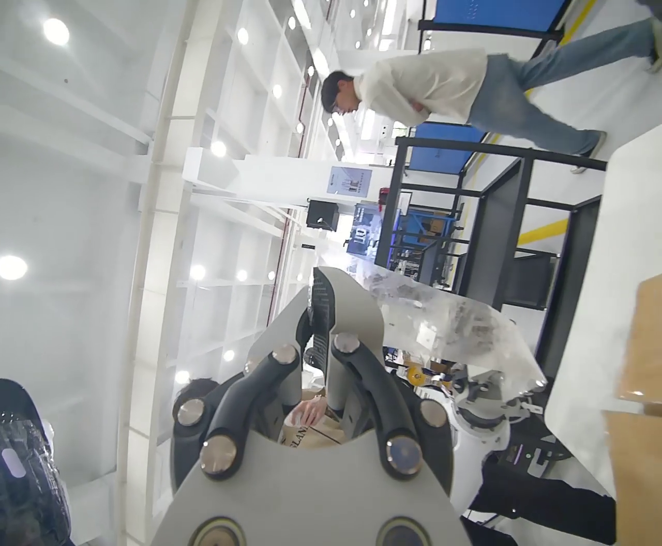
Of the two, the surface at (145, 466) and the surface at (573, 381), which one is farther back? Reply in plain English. My answer is the surface at (145, 466).
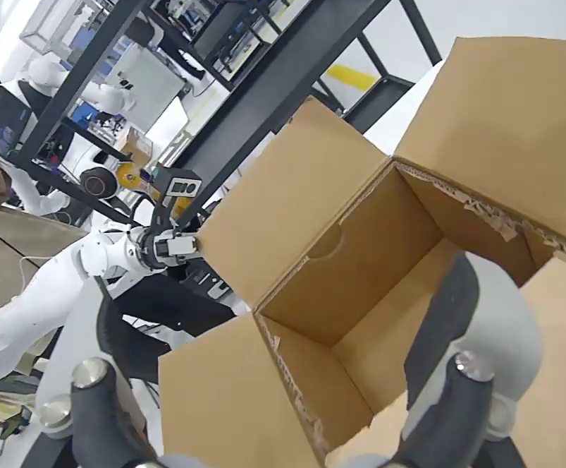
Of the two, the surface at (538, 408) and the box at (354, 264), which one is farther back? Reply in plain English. My answer is the box at (354, 264).
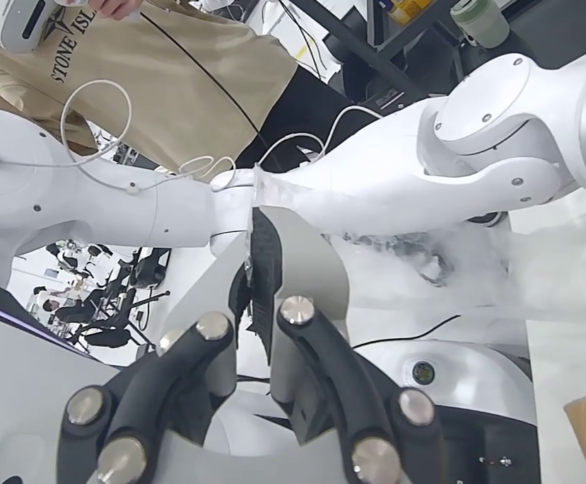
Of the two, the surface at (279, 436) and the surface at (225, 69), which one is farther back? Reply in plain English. My answer is the surface at (225, 69).
